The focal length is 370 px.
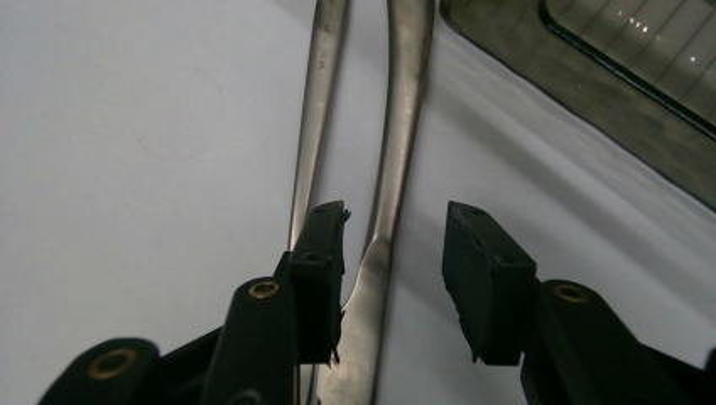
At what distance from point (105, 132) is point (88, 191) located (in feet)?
0.082

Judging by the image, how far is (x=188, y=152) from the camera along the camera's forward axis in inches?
5.70

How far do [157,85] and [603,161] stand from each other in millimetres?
172

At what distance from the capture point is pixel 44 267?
14.7 cm

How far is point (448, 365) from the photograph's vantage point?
0.126 meters

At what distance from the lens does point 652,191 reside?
0.408ft

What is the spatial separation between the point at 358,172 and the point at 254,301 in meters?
0.079

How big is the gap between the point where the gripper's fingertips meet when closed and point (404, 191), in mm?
25

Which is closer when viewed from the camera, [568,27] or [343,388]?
[568,27]

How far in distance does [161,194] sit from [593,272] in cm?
16.1

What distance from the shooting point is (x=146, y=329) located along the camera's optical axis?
139 mm

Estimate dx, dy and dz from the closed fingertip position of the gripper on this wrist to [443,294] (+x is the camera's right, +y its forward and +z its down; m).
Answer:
(0.021, 0.016, 0.026)

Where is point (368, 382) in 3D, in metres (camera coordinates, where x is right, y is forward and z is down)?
(0.004, 0.126, 0.062)

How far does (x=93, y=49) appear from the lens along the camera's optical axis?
154 millimetres

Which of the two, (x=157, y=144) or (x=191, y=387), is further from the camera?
(x=157, y=144)

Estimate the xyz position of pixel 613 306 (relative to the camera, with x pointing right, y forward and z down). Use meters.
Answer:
(0.086, 0.122, 0.035)

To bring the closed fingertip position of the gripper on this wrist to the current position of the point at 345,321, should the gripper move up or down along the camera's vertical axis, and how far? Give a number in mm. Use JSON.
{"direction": "down", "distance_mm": 36}

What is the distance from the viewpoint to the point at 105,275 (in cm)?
14.3

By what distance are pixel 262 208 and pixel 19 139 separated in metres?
0.111

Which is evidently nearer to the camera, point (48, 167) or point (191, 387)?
point (191, 387)

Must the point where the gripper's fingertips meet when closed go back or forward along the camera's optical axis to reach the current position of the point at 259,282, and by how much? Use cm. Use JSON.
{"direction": "back", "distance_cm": 4.2}

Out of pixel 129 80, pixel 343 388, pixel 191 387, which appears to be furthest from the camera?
pixel 129 80

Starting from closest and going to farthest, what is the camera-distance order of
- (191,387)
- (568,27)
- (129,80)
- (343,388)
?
(191,387), (568,27), (343,388), (129,80)

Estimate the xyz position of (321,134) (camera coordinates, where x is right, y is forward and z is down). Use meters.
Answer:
(-0.013, 0.138, -0.026)

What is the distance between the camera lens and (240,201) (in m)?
0.140

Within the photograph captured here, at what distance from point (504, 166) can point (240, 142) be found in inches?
3.90

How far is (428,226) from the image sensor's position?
13.2 centimetres
